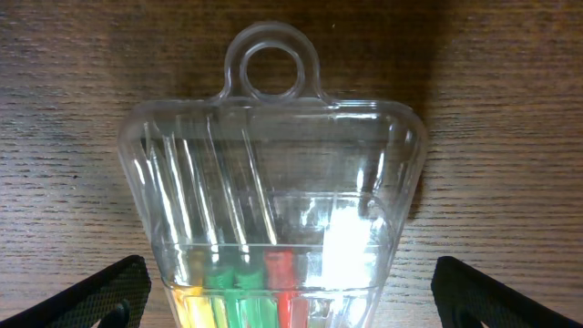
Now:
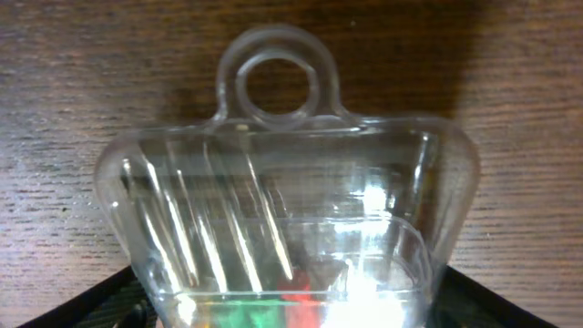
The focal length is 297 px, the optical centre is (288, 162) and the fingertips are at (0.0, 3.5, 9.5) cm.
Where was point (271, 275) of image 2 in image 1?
[257, 239]
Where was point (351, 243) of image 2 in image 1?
[328, 216]
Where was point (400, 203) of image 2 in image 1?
[368, 179]
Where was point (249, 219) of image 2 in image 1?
[240, 191]
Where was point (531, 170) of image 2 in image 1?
[477, 157]
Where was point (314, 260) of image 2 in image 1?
[296, 232]
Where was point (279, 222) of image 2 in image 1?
[266, 193]
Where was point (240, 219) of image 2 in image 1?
[233, 189]
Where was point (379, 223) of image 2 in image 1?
[352, 196]
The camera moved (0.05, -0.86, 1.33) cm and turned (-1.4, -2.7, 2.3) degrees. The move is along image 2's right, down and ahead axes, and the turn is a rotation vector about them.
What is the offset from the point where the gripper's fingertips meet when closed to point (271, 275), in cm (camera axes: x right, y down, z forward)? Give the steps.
In image 1: (257, 239)
Lens distortion: small
Without the rotation = (257, 239) rotated by (1.4, 2.7, -2.3) degrees = (274, 232)
Disparity in y = 232 − 275 = -43 px
Pixels from centre = 232 − 162 = 70 px
Depth = (focal length × move down − pixels from centre × move ahead) ÷ disparity = (297 × (-0.86) − 70 × 1.33) ÷ (-43) = (-255.42 − 93.1) ÷ (-43) = -348.52 ÷ (-43) = 8.1 cm
Right of the camera = (x − centre x) × depth ÷ focal length = (271 − 288) × 8.1 ÷ 297 = -0.5 cm
Down from the camera = (y − centre y) × depth ÷ focal length = (275 − 162) × 8.1 ÷ 297 = 3.1 cm
From the fingertips = (right, down, depth) − fingertips = (-0.5, 3.1, 8.1) − (0.0, 3.5, 9.5) = (-0.5, -0.4, -1.4) cm
If I closed now, would that point be between the fingertips? yes
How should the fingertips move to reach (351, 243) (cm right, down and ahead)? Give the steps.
In image 1: (328, 216)
Lens distortion: small
Without the rotation = (328, 216) rotated by (1.4, 2.7, -2.3) degrees = (344, 207)
Disparity in y = 207 − 243 = -36 px
Pixels from centre = 207 − 162 = 45 px
Depth = (focal length × move down − pixels from centre × move ahead) ÷ disparity = (297 × (-0.86) − 45 × 1.33) ÷ (-36) = (-255.42 − 59.85) ÷ (-36) = -315.27 ÷ (-36) = 8.8 cm
Right of the camera = (x − centre x) × depth ÷ focal length = (351 − 288) × 8.8 ÷ 297 = 1.9 cm
Down from the camera = (y − centre y) × depth ÷ focal length = (243 − 162) × 8.8 ÷ 297 = 2.4 cm
From the fingertips = (right, down, depth) − fingertips = (1.9, 2.4, 8.8) − (0.0, 3.5, 9.5) = (1.9, -1.1, -0.7) cm
If I closed now, would that point be between the fingertips? maybe
